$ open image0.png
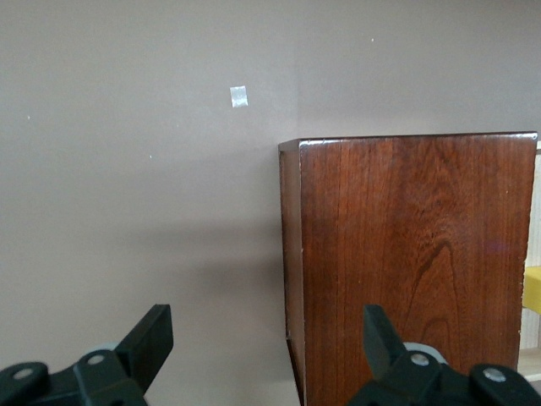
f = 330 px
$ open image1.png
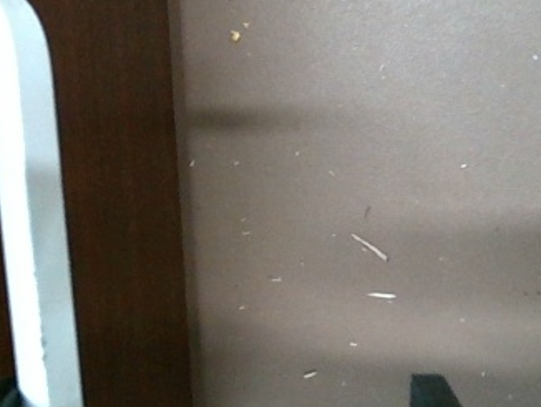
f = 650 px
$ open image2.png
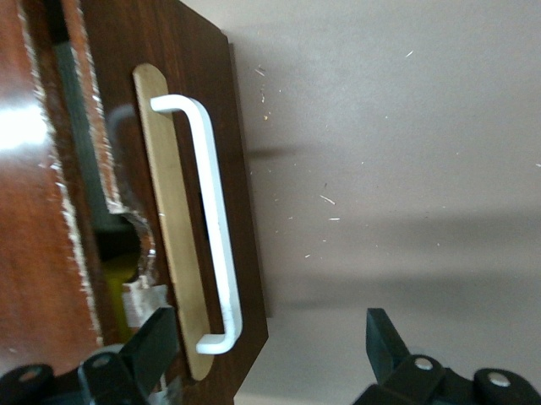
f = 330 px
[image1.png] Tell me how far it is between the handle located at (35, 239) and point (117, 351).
Approx. 10.7 cm
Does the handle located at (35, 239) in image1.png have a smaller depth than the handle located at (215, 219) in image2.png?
Yes
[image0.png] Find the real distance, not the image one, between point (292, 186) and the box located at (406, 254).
Approx. 14.7 cm
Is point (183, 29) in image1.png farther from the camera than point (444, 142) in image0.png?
No
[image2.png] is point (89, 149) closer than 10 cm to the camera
No
